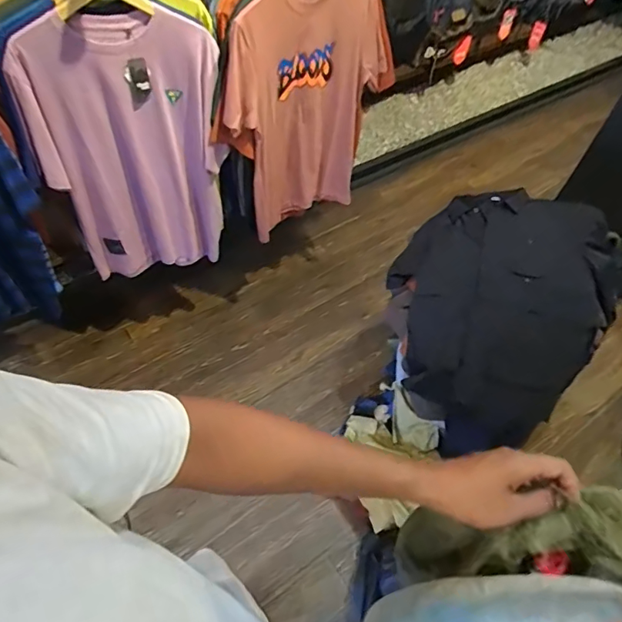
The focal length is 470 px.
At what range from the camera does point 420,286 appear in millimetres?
1237

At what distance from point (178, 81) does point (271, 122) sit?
0.25 metres

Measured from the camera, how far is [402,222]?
6.868 feet

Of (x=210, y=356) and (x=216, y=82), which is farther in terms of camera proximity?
(x=210, y=356)

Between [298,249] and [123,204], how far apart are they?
822 mm

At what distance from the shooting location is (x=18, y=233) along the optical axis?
1230mm

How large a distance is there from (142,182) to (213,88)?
1.225 ft

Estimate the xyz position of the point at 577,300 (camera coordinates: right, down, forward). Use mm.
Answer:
(627, -24, 1132)

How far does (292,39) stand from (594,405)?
155.2 centimetres

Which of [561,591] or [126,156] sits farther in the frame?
[126,156]

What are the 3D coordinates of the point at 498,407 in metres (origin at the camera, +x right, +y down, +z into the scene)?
(0.465, 0.241, 1.181)

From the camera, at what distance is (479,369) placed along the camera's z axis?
3.691ft

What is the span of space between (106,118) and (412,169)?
5.227 ft

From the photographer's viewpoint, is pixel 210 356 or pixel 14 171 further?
pixel 210 356

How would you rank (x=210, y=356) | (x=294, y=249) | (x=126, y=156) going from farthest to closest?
(x=294, y=249) > (x=210, y=356) > (x=126, y=156)

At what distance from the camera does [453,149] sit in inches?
94.04

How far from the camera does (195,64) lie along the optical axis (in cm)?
108.1

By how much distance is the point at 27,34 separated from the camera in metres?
0.95

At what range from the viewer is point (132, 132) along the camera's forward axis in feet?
3.92

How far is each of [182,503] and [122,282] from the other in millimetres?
897

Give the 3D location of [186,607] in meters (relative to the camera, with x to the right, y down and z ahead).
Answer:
(-0.094, 0.224, 0.347)

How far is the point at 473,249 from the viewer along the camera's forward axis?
126.7 cm

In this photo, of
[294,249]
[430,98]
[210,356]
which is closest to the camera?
[210,356]
